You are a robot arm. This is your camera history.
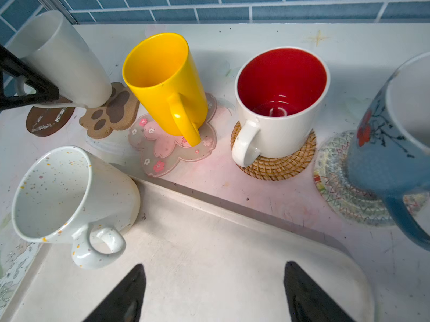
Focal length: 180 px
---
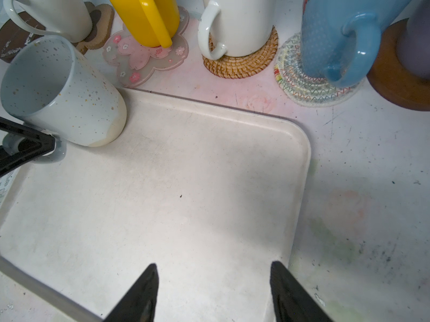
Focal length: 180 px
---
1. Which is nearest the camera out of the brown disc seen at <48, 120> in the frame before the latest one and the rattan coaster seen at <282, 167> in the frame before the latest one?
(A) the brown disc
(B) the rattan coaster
B
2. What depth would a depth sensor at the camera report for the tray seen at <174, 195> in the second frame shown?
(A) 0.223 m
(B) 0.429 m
A
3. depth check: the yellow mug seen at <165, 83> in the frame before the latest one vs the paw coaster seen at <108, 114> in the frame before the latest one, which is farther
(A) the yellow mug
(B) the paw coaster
B
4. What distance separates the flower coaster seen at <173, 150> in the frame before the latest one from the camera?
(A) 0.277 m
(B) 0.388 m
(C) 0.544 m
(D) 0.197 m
A
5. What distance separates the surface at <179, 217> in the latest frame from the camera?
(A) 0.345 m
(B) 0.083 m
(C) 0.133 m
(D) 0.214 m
D
